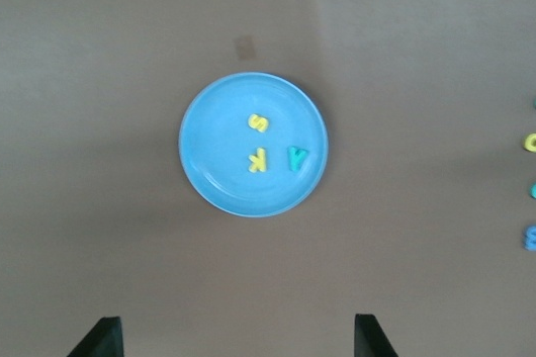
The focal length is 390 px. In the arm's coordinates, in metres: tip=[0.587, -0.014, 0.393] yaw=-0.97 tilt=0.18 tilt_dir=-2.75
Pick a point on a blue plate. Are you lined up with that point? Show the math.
Blue plate: pixel (254, 135)
Spot straight below the gripper: (268, 144)
Gap right in the image ≈ -0.018 m
Gap up in the image ≈ 0.014 m
Image right, in the arm's axes = (cos(yaw), sin(yaw)) = (cos(-0.97), sin(-0.97)) = (0.565, -0.825)
Image up, in the arm's axes = (-sin(yaw), cos(yaw)) = (0.825, 0.565)
Move = gap right × image right + gap up × image up = -0.018 × (0.565, -0.825) + 0.014 × (0.825, 0.565) = (0.001, 0.023) m
Goal = tip + move = (0.587, -0.014) + (0.001, 0.023) = (0.588, 0.009) m
Length of the move = √(0.001² + 0.023²) = 0.023 m
Lined up (within 0.02 m)? 0.023 ≥ 0.02, so no
